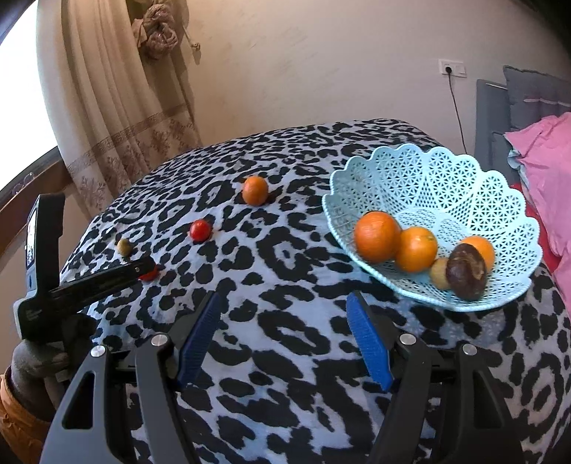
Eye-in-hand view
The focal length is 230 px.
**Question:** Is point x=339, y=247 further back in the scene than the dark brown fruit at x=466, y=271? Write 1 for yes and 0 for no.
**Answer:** 1

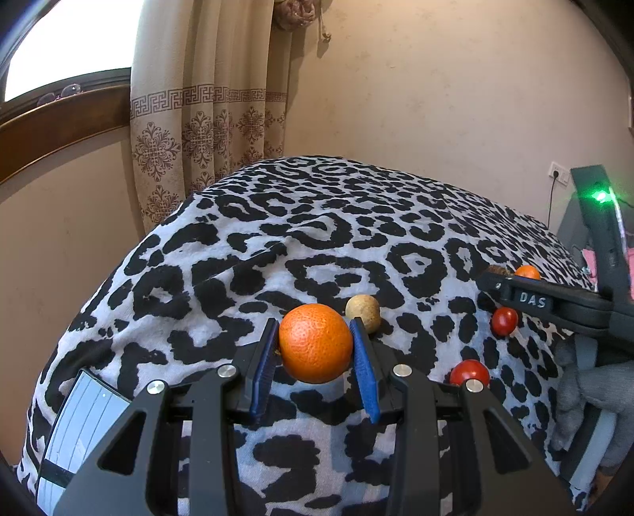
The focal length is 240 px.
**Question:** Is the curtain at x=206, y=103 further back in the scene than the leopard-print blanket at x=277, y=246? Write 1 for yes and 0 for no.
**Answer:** 1

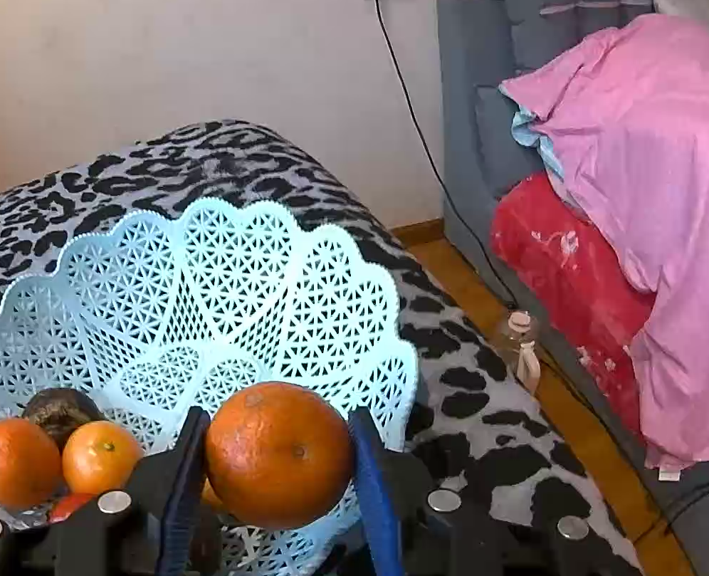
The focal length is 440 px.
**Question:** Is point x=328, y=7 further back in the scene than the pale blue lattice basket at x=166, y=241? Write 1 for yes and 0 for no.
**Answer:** 1

